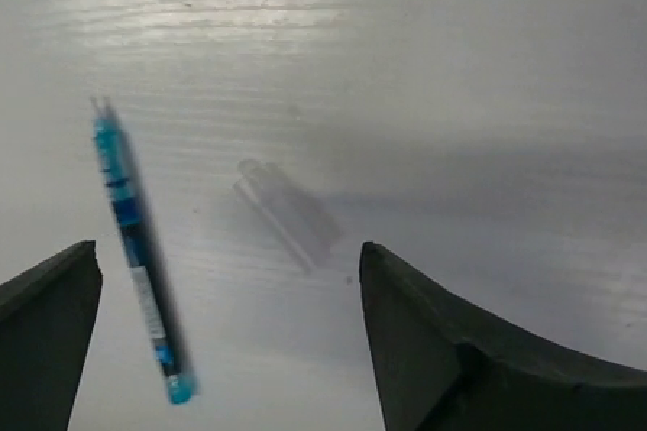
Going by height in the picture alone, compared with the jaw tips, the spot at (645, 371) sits lower.
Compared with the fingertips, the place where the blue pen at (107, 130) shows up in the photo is higher.
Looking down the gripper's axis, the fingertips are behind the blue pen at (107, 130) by 2.6 inches.
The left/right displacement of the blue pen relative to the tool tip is 1.8 inches left.
